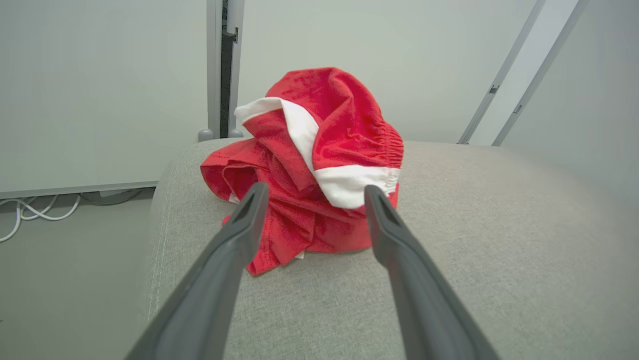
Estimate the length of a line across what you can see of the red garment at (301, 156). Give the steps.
True span: about 17.2 cm
Edge pixels: (269, 90), (347, 250)
Apparent span = sqrt((347 - 269)^2 + (250 - 90)^2) = 178 px
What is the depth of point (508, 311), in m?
0.23
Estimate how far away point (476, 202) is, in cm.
39.2
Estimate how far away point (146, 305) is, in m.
0.20
